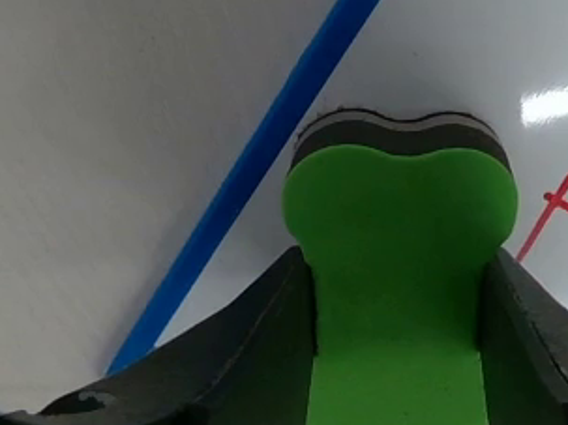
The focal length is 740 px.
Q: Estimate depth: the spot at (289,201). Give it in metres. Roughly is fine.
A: It's roughly 0.13 m from the lens.
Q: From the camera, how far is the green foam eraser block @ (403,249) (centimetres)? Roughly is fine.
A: Looks like 13 cm.
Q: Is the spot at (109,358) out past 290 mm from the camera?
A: no
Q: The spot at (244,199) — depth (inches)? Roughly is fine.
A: About 6 in from the camera.
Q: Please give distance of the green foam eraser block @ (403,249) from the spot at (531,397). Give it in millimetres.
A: Estimated: 49 mm.
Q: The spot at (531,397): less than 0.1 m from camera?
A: yes
